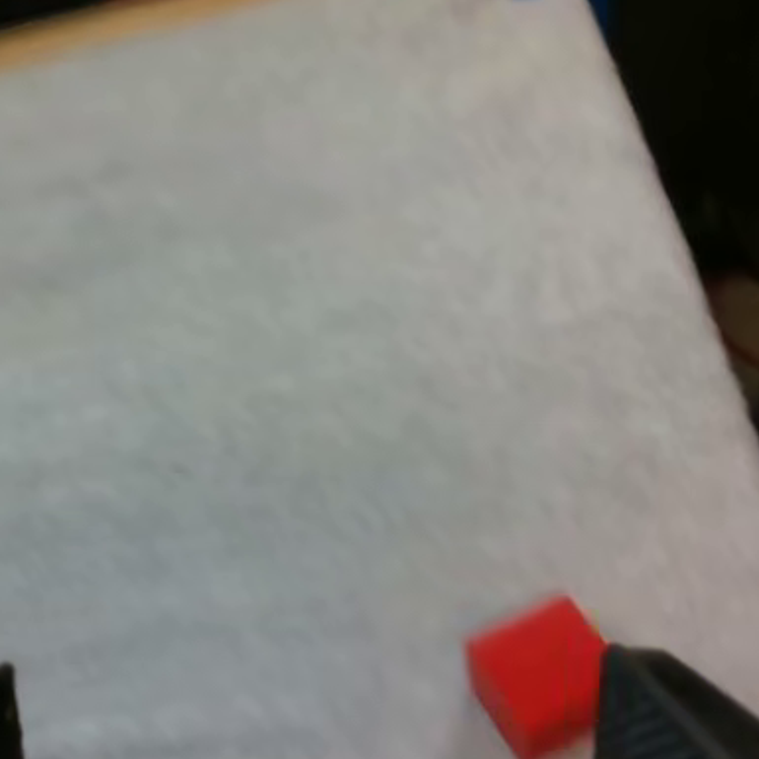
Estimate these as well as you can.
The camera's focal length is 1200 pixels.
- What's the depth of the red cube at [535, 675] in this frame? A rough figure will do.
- About 40 centimetres
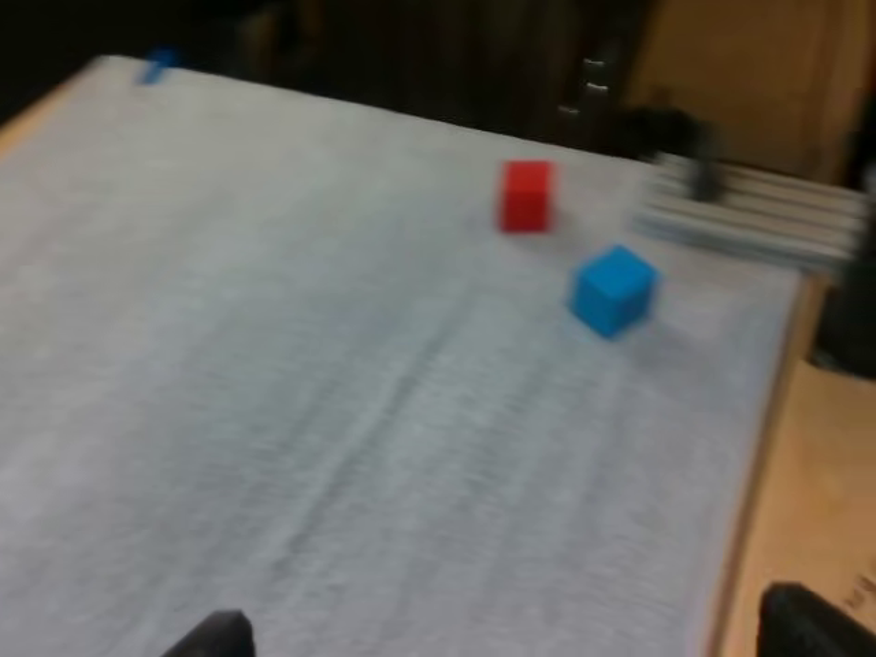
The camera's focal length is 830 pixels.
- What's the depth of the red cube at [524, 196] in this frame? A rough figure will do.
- About 53 centimetres
